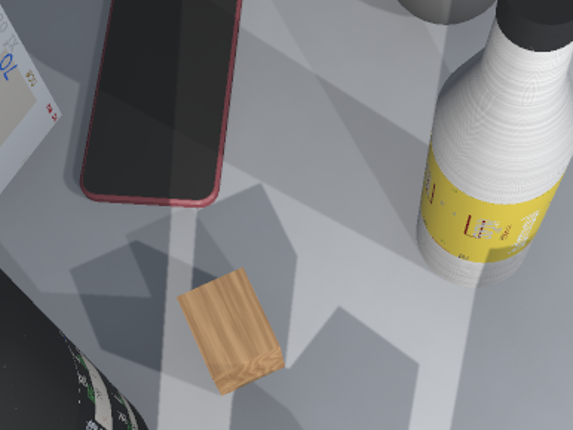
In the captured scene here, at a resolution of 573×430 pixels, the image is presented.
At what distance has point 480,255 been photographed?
1.628 feet

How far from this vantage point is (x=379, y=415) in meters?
0.52

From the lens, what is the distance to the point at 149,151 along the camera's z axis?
573mm

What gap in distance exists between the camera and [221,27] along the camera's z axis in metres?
0.60

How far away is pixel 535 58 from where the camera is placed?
1.163 feet

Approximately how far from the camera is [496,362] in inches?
20.75

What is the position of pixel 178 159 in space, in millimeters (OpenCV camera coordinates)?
(-59, -30, 570)

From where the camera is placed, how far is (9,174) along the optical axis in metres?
0.57

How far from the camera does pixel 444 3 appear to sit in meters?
0.56

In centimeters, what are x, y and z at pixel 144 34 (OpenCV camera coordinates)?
(-8.2, -10.4, 60.1)

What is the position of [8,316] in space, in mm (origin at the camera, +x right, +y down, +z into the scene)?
(-80, 29, 304)

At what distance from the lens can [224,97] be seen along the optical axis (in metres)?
0.58
